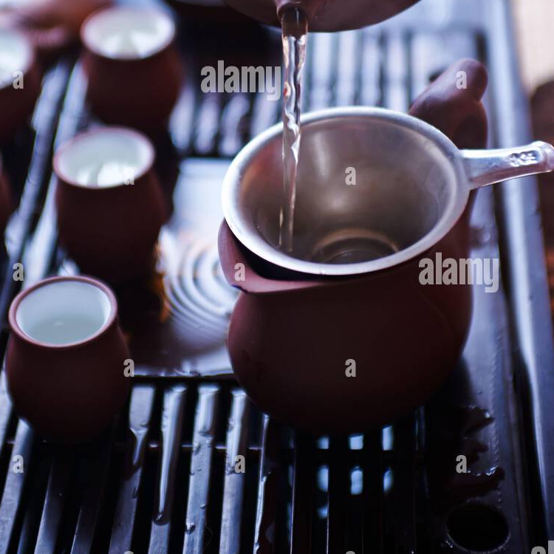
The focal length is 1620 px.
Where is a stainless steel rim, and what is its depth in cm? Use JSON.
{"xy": [357, 267], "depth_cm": 52.8}
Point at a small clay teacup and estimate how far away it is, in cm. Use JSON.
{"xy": [66, 357], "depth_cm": 56.2}
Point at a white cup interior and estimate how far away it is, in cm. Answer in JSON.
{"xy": [105, 157], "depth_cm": 67.2}
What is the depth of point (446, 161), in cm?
56.5
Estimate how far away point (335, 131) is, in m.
0.592
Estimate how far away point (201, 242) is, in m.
0.664
